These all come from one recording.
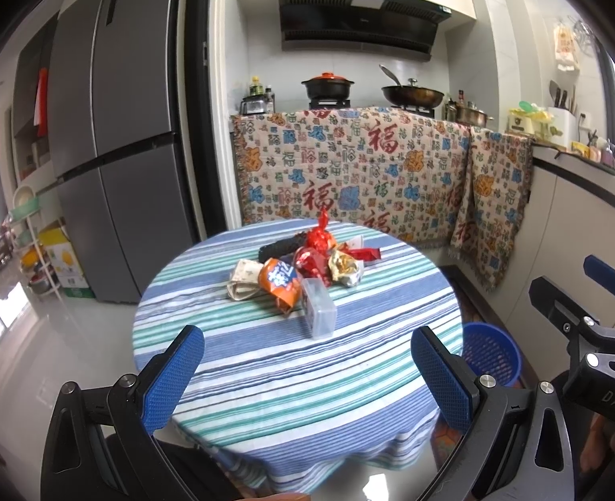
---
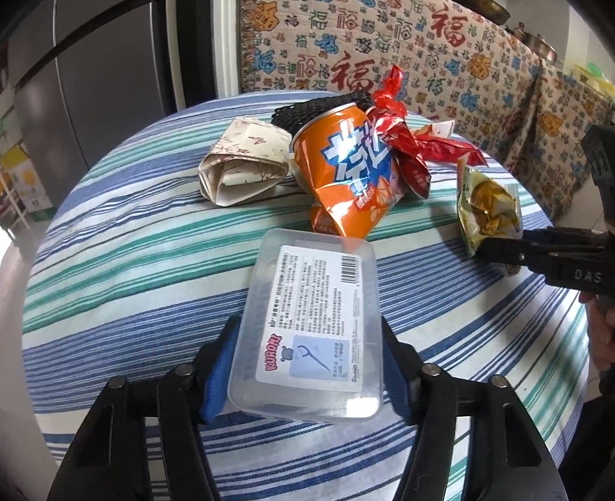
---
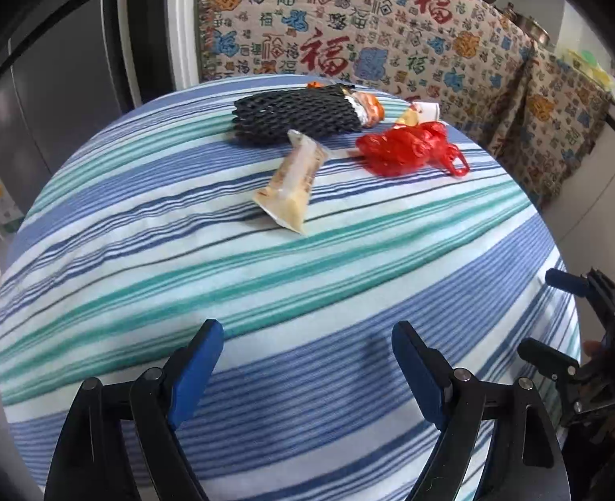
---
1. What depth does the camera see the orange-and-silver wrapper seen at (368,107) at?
23.4 centimetres
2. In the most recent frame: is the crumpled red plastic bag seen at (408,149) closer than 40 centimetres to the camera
yes
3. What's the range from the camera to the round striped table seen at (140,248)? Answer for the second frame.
15.6 centimetres
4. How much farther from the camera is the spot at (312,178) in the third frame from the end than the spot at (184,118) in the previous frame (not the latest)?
55.4 centimetres
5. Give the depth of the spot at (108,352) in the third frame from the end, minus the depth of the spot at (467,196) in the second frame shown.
60.7 centimetres
